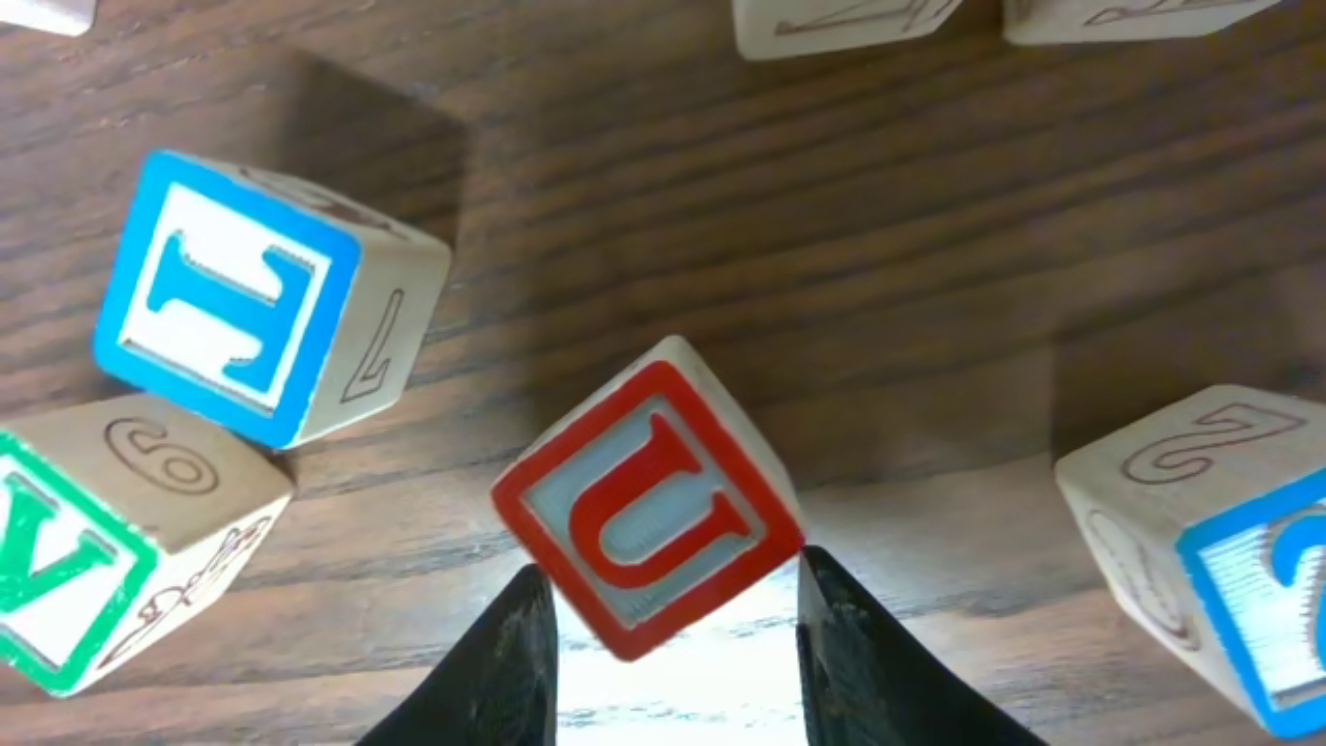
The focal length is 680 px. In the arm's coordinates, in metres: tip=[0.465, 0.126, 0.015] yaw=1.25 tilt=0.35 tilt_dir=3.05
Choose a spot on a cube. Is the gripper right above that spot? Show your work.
Cube: at (647, 498)
Spot straight below the gripper: (654, 616)
Offset right in the image ≈ 0.000 m
Offset up in the image ≈ 0.020 m
Image right, in the arm's axes = (cos(yaw), sin(yaw)) = (cos(1.25), sin(1.25)) = (0.315, 0.949)
Image up, in the arm's axes = (-sin(yaw), cos(yaw)) = (-0.949, 0.315)
Move = offset right * image right + offset up * image up = 0.000 * (0.315, 0.949) + 0.020 * (-0.949, 0.315) = (-0.019, 0.006) m
Goal = tip + move = (0.465, 0.126) + (-0.019, 0.006) = (0.446, 0.132) m
Distance to move = sqrt((-0.019)^2 + 0.006^2) = 0.01992 m
Lined up (within 0.02 m)? 0.01992 < 0.02, so yes
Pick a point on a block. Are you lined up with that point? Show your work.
Block: at (274, 291)
Spot straight below the gripper: (654, 616)
Offset right in the image ≈ -0.046 m
Offset up in the image ≈ 0.045 m
Image right, in the arm's axes = (cos(yaw), sin(yaw)) = (cos(1.25), sin(1.25)) = (0.315, 0.949)
Image up, in the arm's axes = (-sin(yaw), cos(yaw)) = (-0.949, 0.315)
Move = offset right * image right + offset up * image up = -0.046 * (0.315, 0.949) + 0.045 * (-0.949, 0.315) = (-0.057, -0.029) m
Goal = tip + move = (0.465, 0.126) + (-0.057, -0.029) = (0.408, 0.097) m
Distance to move = sqrt((-0.057)^2 + (-0.029)^2) = 0.064 m
Lined up (within 0.02 m)? 0.064 >= 0.02, so no
